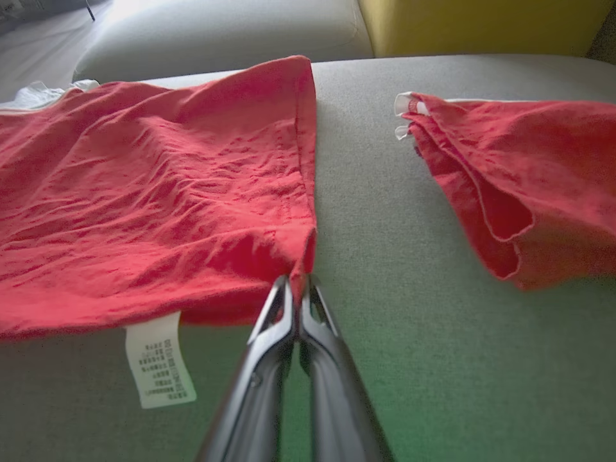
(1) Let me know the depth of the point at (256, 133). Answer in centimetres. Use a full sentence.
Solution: The camera sees the point at (256, 133) at a depth of 23.6 cm.
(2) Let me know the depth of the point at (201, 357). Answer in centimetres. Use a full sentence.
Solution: The camera sees the point at (201, 357) at a depth of 16.1 cm.
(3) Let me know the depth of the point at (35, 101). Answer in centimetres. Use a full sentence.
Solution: The camera sees the point at (35, 101) at a depth of 36.8 cm.
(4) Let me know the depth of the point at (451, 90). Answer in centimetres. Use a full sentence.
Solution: The camera sees the point at (451, 90) at a depth of 30.0 cm.
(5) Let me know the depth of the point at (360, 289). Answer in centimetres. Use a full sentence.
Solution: The camera sees the point at (360, 289) at a depth of 17.8 cm.
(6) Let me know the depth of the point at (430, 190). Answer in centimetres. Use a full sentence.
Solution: The camera sees the point at (430, 190) at a depth of 21.7 cm.
